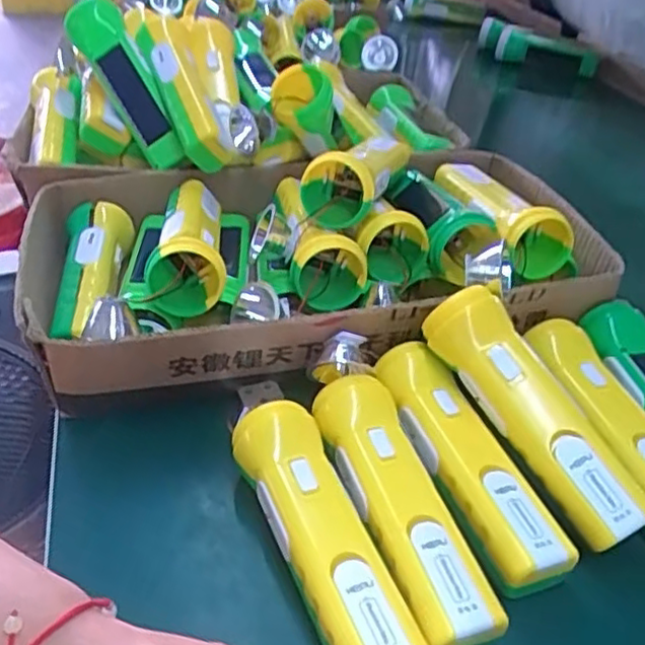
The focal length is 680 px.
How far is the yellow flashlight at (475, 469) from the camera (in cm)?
40.6
